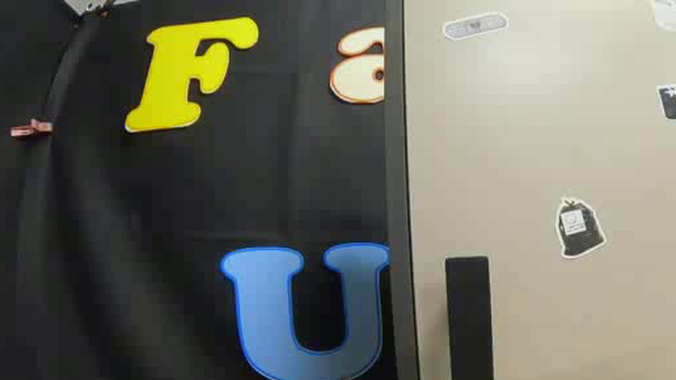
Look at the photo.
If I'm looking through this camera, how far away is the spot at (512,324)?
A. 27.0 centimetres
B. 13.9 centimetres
A. 27.0 centimetres

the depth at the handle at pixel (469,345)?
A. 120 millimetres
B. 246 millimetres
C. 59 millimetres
B. 246 millimetres

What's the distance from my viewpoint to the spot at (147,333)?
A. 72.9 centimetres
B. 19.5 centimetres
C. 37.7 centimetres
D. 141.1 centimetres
A. 72.9 centimetres

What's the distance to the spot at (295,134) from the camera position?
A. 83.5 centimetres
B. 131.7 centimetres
A. 83.5 centimetres

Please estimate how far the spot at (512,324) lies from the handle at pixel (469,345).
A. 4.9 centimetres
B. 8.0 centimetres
A. 4.9 centimetres

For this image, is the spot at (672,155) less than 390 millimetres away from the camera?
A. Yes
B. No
A. Yes

